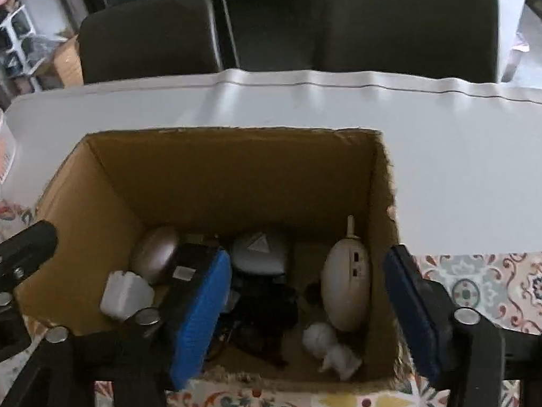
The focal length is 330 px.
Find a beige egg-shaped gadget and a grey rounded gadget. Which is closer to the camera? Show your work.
Beige egg-shaped gadget: at (347, 282), depth ≈ 21.1 cm
Grey rounded gadget: at (261, 252), depth ≈ 25.7 cm
Compare the depths: 21.1 < 25.7
Closer: beige egg-shaped gadget
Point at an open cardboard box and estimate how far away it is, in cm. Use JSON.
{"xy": [89, 189], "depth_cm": 23.1}
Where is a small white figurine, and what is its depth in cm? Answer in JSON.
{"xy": [334, 350], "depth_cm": 22.2}
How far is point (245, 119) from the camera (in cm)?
44.4
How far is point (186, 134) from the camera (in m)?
0.21
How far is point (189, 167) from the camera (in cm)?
23.6
